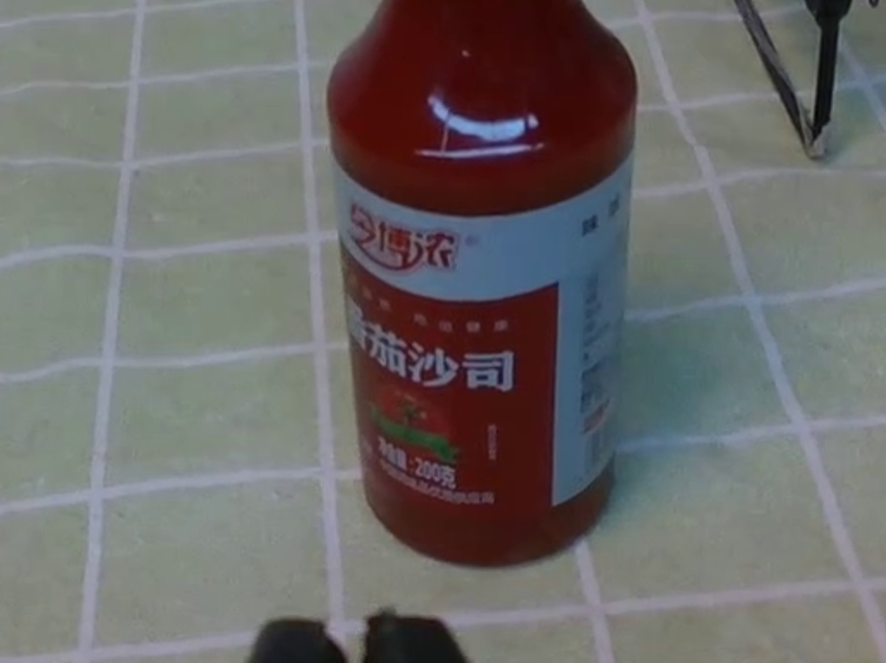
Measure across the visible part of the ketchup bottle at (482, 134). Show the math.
Real size ~ 4.7 cm
Opposite edges: (331, 125), (632, 143)
Size in pixels = sqrt((632 - 331)**2 + (143 - 125)**2) = 302 px
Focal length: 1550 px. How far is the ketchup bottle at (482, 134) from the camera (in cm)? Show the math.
Distance from the camera = focal length * real size / size in pixels = 1550 * 4.7 / 302 = 24.1 cm
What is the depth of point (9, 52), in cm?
45.6
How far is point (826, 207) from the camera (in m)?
0.364
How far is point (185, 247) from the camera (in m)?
0.378
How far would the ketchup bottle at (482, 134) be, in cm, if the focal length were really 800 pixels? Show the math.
Distance from the camera = focal length * real size / size in pixels = 800 * 4.7 / 302 = 12.5 cm
